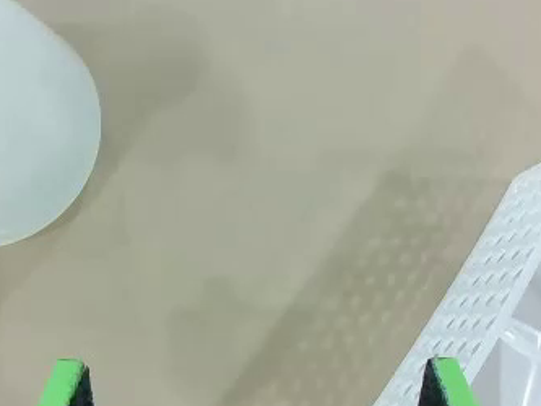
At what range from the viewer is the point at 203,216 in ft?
0.873

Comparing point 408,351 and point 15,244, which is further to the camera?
point 408,351

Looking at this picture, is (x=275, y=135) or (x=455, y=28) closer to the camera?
(x=275, y=135)

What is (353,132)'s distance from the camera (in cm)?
28.9

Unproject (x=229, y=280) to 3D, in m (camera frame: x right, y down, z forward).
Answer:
(-0.018, 0.035, 0.265)

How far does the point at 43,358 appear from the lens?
24.1cm

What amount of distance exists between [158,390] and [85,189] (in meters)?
0.096

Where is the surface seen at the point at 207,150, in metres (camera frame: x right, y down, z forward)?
(-0.029, -0.024, 0.271)

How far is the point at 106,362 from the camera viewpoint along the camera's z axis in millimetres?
247

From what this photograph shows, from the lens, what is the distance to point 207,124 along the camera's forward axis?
0.272 meters

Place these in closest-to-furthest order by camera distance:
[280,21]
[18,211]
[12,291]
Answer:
[18,211] < [12,291] < [280,21]

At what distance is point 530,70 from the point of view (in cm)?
32.3

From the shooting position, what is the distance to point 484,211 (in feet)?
0.988

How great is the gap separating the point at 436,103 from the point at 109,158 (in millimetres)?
170

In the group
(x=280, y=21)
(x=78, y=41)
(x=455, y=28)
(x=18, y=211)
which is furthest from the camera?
(x=455, y=28)

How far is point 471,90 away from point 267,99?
117 millimetres

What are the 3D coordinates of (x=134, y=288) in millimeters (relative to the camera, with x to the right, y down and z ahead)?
(-60, 38, 255)

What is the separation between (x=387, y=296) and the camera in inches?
11.07

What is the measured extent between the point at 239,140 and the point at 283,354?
4.01 inches

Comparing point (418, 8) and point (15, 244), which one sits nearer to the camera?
point (15, 244)

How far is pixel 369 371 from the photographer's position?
27.4 centimetres

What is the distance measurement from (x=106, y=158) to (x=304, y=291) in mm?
110

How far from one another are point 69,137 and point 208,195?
2.89 inches
